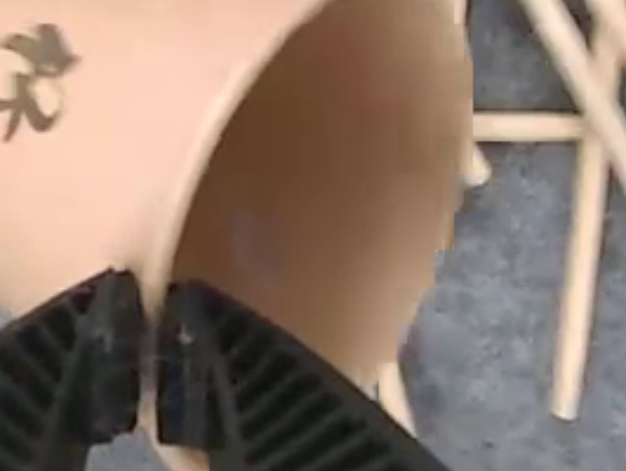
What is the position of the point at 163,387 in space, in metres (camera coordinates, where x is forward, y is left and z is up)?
(0.124, 0.017, -0.017)

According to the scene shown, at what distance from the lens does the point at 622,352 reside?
10.03 inches

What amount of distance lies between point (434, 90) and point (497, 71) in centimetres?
5.5

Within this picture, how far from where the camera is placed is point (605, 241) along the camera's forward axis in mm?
246

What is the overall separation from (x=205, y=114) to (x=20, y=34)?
5.2cm

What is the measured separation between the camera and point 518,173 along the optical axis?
239mm

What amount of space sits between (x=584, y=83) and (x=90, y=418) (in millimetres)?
144

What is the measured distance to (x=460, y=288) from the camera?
0.813 feet

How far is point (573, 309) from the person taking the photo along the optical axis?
9.70 inches

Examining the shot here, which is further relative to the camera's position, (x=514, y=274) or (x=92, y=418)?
(x=514, y=274)

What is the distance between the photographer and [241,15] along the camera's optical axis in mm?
145

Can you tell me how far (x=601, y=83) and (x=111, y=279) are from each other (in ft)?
0.438

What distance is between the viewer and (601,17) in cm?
22.6

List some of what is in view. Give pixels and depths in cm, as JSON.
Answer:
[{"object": "paper cup", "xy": [95, 140], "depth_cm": 14.9}]

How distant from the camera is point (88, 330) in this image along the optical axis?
11.8 cm

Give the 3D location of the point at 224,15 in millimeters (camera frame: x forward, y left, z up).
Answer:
(147, 12, 31)
